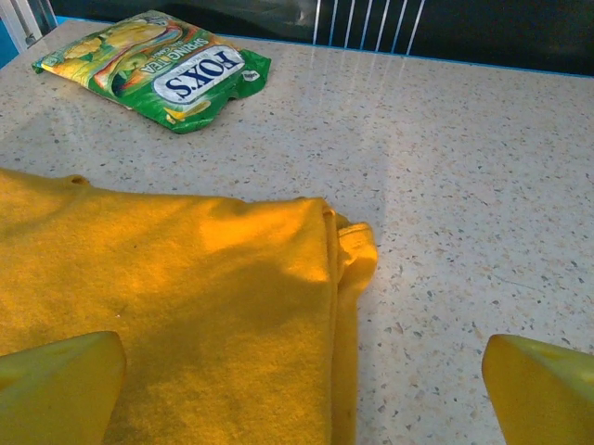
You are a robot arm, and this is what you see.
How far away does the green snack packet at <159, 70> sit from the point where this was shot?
Along the camera's viewing axis, the green snack packet at <159, 70> is 0.280m out.
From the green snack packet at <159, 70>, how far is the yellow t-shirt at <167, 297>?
Going straight from the green snack packet at <159, 70> to the yellow t-shirt at <167, 297> covers 0.201m.
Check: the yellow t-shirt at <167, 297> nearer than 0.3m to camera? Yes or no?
Yes
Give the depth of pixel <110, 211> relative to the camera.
Measured from the camera, pixel <110, 211> is 0.175m away.
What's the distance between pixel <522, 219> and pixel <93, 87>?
The distance separating pixel <522, 219> and pixel <93, 87> is roughly 0.326m.
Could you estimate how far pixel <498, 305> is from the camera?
Pixel <498, 305> lies at roughly 0.191m from the camera.
